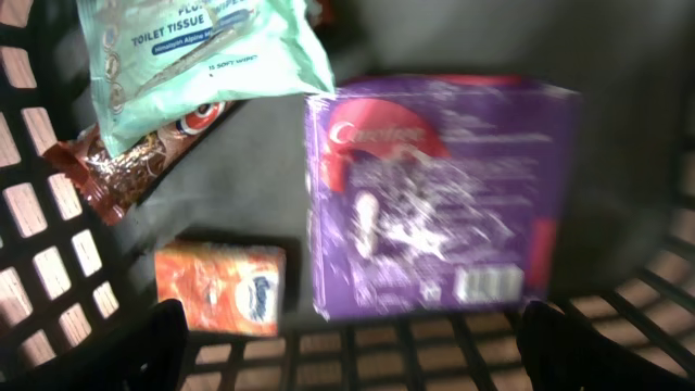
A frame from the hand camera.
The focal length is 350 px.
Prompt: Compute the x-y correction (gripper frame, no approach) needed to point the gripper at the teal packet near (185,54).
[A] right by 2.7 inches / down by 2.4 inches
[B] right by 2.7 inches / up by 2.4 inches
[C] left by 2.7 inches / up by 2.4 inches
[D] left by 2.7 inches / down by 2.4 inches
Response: C

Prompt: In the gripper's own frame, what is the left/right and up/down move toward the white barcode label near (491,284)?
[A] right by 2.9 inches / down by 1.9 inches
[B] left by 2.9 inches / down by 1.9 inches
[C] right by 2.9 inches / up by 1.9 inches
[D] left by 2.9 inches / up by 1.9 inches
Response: A

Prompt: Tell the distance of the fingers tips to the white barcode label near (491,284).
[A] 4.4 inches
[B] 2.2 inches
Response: A

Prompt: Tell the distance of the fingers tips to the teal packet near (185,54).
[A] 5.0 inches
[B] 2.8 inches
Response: A

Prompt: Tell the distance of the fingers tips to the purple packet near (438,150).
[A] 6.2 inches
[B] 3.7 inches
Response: B

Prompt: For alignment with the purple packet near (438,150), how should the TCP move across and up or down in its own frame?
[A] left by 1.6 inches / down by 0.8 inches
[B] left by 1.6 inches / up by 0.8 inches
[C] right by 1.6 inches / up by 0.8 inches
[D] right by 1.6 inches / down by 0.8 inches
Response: C

